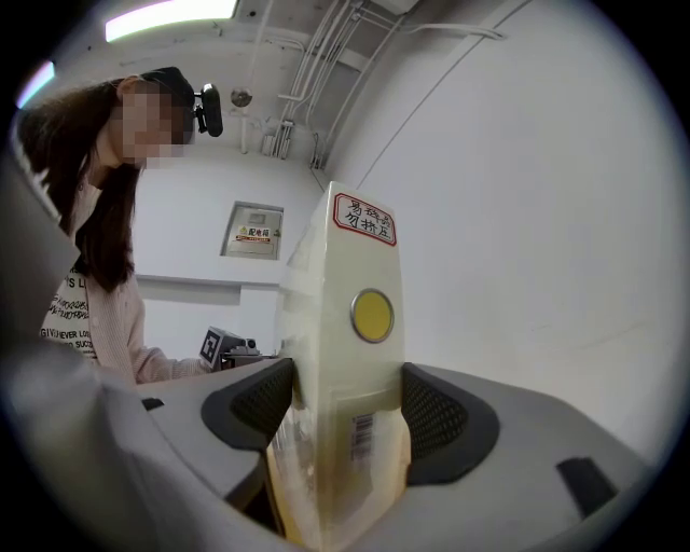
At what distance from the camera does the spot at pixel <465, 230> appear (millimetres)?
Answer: Maybe 471 millimetres.
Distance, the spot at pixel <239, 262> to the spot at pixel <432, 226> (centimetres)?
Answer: The distance is about 126.9 centimetres.
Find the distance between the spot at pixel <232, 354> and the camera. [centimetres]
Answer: 23.6 centimetres from the camera.
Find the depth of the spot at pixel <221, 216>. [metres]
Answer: Its depth is about 1.147 metres.
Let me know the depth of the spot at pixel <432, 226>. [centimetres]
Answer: It's about 59.4 centimetres away.
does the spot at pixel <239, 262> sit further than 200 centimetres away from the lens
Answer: No.
